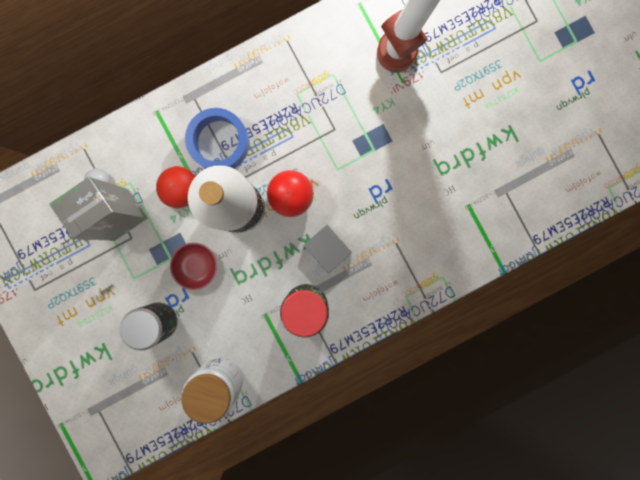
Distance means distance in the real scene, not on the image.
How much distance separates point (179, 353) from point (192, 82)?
1.542ft

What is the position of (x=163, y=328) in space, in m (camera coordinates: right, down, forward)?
(-0.245, 0.139, 1.044)

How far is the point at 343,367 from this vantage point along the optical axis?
1.965 metres

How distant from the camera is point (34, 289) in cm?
115.3

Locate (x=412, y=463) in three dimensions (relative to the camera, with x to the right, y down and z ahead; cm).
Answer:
(17.5, 42.4, 126.4)

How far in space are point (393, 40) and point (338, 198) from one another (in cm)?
27.8

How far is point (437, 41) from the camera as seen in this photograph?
1.159 m

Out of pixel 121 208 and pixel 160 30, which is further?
pixel 160 30

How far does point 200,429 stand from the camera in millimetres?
1149

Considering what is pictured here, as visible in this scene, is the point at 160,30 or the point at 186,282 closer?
the point at 186,282

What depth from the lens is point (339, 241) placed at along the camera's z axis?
112.9cm

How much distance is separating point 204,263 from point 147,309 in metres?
0.150

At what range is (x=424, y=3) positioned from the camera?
2.949 ft

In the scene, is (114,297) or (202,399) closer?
(202,399)

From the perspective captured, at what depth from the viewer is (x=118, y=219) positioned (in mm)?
1022

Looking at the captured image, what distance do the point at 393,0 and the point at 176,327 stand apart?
68.0cm

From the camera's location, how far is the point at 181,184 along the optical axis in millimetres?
1091

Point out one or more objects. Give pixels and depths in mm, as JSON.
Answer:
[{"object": "can", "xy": [148, 326], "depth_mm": 1030}]
